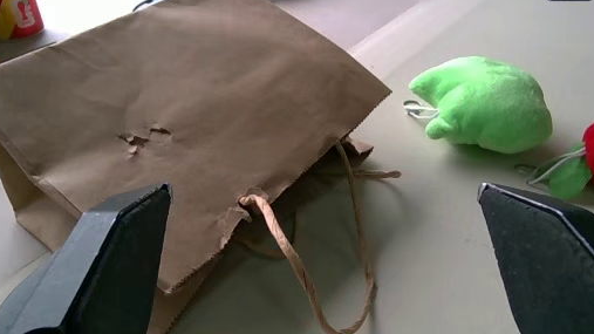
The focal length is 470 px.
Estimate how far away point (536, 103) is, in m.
0.317
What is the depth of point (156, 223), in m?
0.094
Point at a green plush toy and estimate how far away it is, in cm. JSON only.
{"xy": [489, 103], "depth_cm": 31.7}
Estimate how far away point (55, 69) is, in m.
0.258
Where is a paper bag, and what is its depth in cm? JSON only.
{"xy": [207, 93], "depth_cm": 27.6}
